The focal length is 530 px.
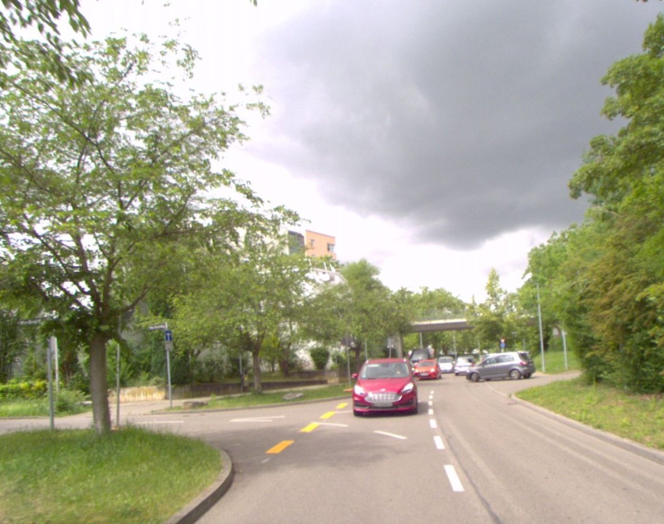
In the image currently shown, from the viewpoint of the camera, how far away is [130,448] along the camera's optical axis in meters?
8.03

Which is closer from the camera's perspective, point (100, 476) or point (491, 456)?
point (100, 476)

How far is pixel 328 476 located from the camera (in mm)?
7359

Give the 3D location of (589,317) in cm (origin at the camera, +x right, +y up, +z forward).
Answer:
(680, -144, 1332)

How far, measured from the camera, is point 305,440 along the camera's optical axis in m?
11.2

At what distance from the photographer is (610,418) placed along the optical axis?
997cm

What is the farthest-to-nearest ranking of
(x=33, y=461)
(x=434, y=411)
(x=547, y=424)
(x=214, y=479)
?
(x=434, y=411), (x=547, y=424), (x=33, y=461), (x=214, y=479)

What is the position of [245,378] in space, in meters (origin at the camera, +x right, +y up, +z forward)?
(-4.87, -6.70, 29.92)

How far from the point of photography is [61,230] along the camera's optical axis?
22.5ft

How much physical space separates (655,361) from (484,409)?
17.6 ft

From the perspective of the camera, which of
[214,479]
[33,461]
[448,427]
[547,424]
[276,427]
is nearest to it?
[214,479]

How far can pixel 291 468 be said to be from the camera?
8147 mm

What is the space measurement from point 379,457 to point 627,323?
652 cm

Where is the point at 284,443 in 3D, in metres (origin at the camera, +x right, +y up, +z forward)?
(-0.99, -3.87, 10.82)

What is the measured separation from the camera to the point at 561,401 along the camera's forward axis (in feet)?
44.1

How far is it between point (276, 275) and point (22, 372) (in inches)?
759

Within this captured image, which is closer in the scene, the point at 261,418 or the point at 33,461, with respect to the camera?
the point at 33,461

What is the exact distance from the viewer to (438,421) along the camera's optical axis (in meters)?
12.9

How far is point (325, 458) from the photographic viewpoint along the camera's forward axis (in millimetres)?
8926

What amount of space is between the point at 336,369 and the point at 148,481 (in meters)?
29.6

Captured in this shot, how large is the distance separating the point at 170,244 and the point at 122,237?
0.85 metres

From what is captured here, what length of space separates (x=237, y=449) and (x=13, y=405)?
691 inches
